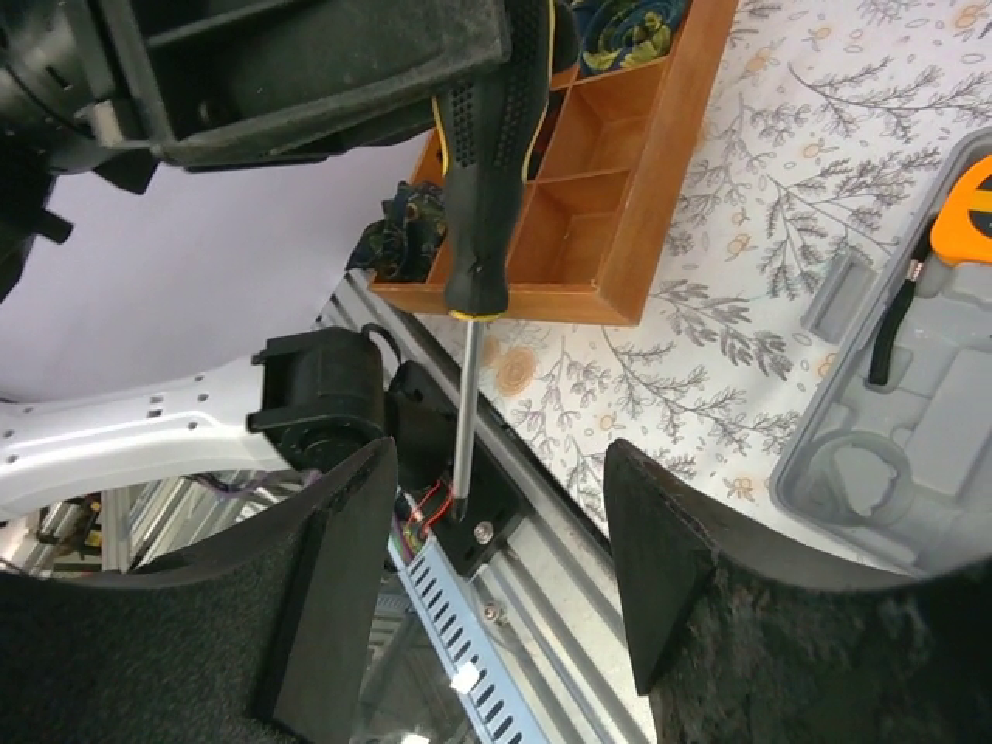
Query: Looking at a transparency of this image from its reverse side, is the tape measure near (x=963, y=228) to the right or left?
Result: Left.
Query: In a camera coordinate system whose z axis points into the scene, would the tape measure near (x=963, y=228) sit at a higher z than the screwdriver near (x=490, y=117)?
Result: Yes.
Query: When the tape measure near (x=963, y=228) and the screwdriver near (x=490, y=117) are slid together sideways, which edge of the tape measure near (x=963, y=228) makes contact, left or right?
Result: Left.
